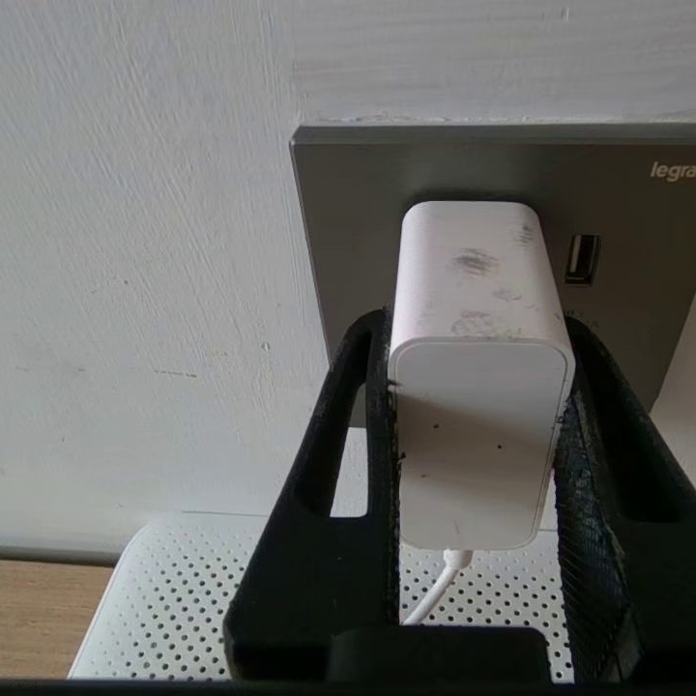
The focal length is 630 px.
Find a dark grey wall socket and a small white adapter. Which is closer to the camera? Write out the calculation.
Dark grey wall socket: pixel (622, 185), depth ≈ 12.4 cm
Small white adapter: pixel (479, 351), depth ≈ 10.1 cm
Comparison: 10.1 < 12.4
Closer: small white adapter
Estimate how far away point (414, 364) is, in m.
0.103
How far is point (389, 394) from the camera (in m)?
0.107
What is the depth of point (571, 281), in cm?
14.2
